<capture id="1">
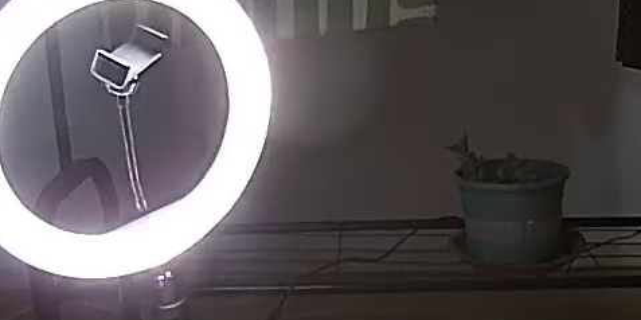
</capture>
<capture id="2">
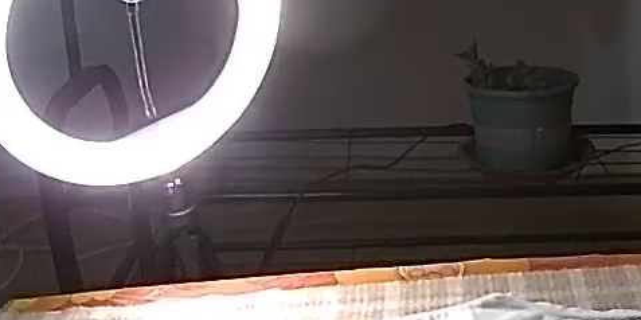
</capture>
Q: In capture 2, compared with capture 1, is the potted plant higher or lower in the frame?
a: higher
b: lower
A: a: higher
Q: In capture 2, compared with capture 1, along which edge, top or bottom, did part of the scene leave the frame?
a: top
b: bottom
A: a: top
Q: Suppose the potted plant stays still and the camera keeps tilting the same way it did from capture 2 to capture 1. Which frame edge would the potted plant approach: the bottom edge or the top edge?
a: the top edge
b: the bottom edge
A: b: the bottom edge
